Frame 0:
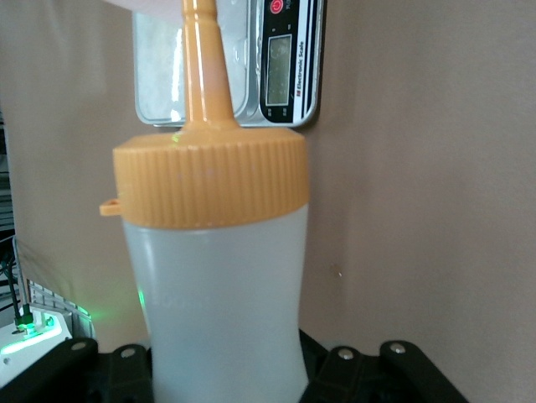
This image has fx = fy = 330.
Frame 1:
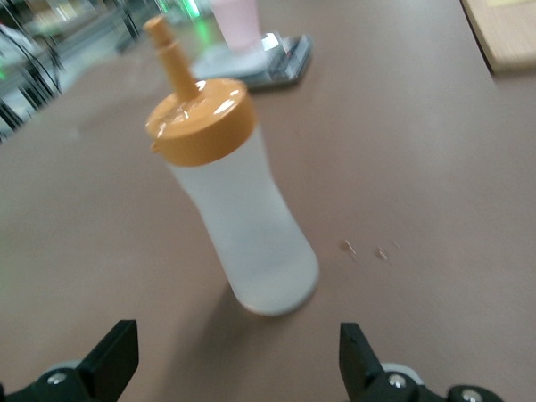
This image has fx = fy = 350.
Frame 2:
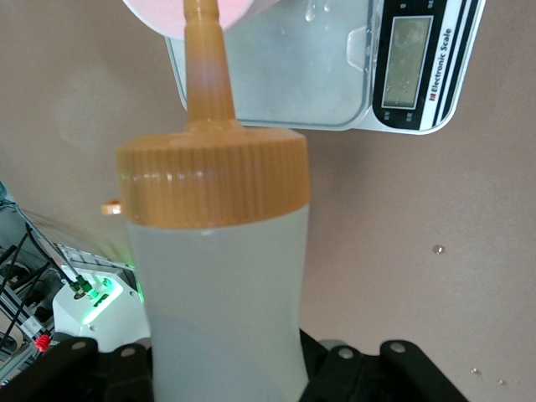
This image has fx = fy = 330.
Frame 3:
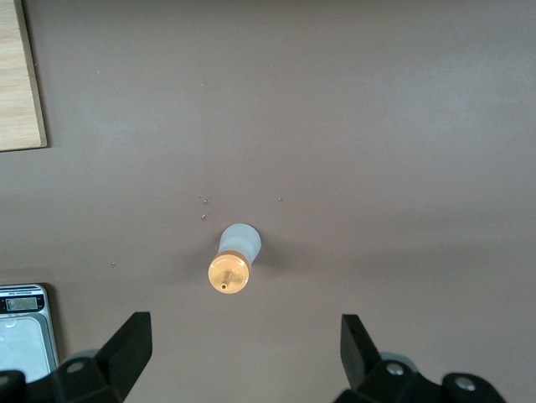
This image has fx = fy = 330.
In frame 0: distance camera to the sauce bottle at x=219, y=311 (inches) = 3.1
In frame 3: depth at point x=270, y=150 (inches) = 21.8
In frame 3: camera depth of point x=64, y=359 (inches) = 24.3
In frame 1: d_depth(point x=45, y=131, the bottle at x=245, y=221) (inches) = 20.4
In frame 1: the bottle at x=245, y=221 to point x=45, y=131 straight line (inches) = 27.3
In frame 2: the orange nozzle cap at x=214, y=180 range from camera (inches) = 2.8
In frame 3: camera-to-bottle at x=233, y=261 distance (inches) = 16.2
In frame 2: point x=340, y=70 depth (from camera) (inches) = 8.0
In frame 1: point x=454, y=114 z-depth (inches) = 14.6
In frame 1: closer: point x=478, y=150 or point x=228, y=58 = point x=478, y=150
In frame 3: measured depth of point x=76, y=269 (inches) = 23.3
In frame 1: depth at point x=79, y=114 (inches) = 27.4
